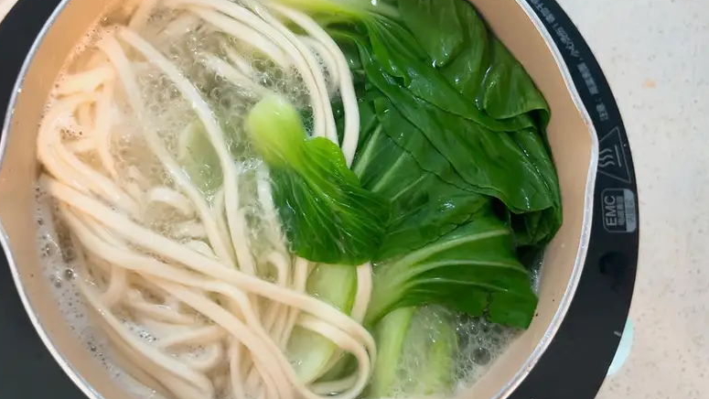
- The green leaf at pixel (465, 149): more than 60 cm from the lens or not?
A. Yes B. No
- B
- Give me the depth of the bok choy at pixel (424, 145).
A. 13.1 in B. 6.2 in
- A
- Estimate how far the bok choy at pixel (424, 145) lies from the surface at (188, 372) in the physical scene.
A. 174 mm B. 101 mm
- B
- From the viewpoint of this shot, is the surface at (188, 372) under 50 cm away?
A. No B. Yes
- B
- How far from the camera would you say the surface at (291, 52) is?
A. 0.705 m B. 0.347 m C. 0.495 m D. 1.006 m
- B
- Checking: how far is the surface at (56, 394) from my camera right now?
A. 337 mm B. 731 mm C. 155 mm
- A
